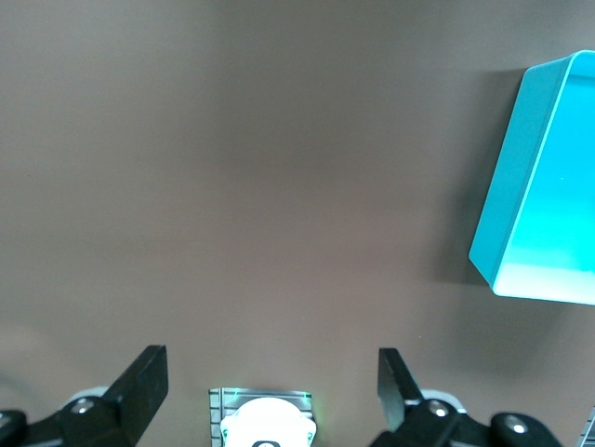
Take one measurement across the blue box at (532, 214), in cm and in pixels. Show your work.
Physical span ≈ 32.1 cm
Edges: (532, 67), (532, 297)
Span in the image = 297 - 67 = 230 px
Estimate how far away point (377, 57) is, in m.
0.497
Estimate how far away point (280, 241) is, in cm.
58.8
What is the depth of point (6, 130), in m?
0.523
